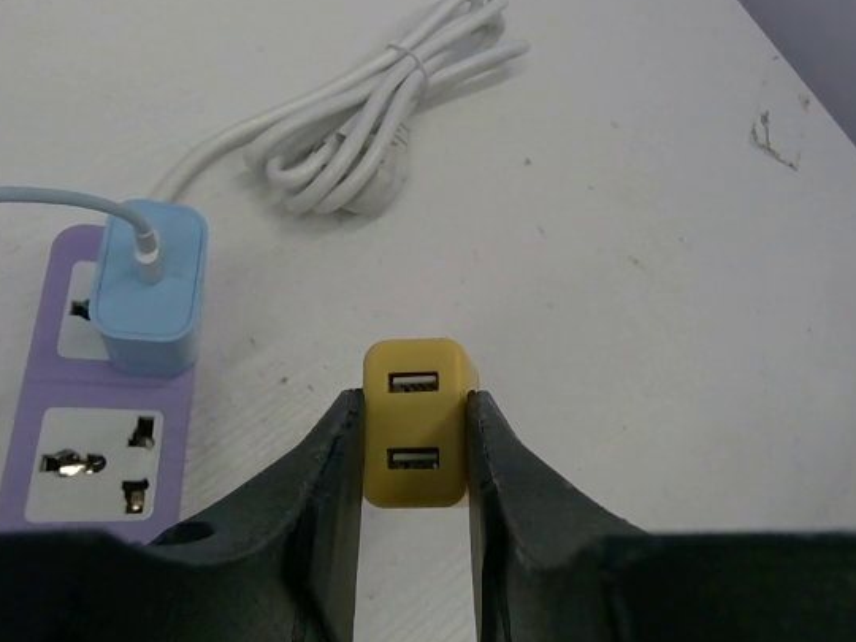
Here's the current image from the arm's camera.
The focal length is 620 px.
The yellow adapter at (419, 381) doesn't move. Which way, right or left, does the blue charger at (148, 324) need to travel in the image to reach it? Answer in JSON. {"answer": "right"}
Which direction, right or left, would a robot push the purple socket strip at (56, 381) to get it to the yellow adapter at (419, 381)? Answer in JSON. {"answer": "right"}
